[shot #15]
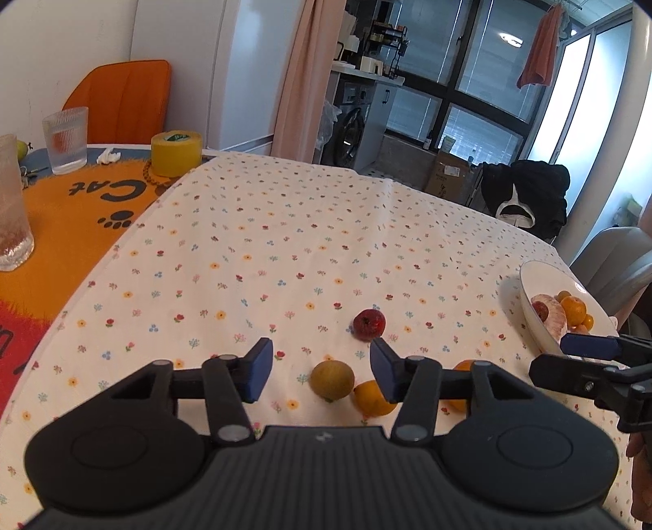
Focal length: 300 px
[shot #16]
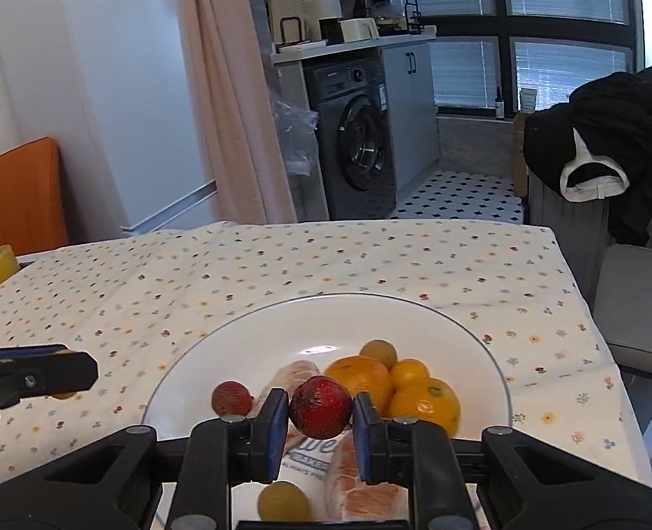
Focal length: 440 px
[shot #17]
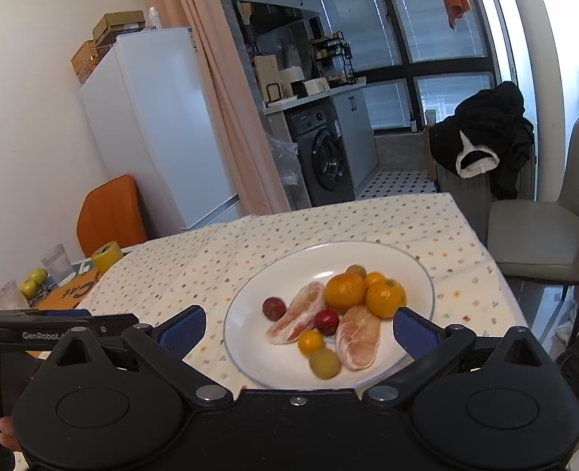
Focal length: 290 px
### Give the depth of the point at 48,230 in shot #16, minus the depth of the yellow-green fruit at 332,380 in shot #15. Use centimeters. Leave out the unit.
80.7

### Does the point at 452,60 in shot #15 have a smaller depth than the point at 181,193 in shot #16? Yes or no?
no

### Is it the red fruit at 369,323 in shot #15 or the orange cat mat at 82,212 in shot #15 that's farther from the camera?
orange cat mat

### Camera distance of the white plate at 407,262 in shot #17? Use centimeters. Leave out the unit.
28.5

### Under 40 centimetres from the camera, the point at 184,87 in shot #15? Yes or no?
no

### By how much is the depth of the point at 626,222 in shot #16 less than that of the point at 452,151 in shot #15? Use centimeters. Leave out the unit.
159.6

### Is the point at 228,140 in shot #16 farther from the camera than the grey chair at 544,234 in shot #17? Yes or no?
yes

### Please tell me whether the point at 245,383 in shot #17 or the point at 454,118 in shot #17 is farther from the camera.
point at 454,118 in shot #17

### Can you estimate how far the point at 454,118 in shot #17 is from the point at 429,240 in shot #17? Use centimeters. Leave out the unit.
89.5

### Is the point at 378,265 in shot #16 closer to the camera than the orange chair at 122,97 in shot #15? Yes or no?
yes

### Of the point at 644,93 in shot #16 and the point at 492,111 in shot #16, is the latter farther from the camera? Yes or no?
yes

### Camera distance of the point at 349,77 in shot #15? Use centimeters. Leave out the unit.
139.9

